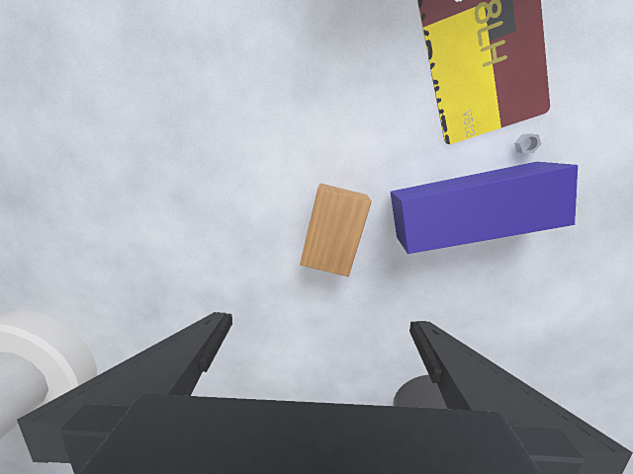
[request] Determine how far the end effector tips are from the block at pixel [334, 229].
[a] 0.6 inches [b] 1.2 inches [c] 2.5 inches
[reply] [c]
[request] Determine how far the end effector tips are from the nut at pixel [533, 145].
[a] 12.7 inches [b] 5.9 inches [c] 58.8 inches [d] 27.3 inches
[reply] [b]
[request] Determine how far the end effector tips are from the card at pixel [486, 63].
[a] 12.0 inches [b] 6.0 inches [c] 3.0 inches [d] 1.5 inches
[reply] [b]
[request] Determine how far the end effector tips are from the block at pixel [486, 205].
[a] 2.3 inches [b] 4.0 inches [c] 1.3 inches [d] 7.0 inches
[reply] [b]
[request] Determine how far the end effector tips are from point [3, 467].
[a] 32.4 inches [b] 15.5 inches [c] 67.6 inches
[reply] [b]
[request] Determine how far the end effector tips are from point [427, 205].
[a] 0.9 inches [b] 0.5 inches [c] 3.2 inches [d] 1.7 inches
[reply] [c]
